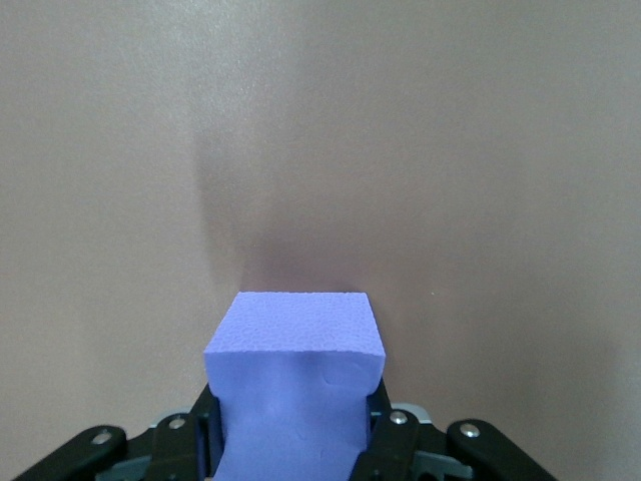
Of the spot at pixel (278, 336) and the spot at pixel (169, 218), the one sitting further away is the spot at pixel (169, 218).
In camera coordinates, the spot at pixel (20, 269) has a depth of 0.18m.
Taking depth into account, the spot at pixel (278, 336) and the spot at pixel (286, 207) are 0.06m apart.
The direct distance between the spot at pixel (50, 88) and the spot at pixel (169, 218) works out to 0.07m.
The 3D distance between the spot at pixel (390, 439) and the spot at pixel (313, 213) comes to 0.10m.
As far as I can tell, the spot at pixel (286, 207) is 0.18m from the camera.
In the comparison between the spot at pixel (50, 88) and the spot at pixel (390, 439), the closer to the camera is the spot at pixel (390, 439).
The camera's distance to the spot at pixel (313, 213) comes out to 0.18m.
